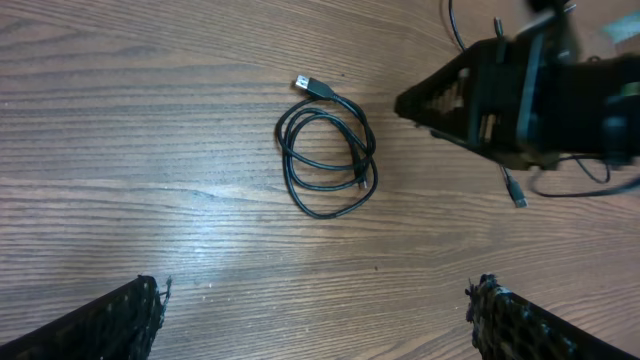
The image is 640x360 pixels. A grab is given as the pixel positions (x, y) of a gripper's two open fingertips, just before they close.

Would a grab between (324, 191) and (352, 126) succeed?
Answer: No

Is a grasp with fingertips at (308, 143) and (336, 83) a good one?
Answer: Yes

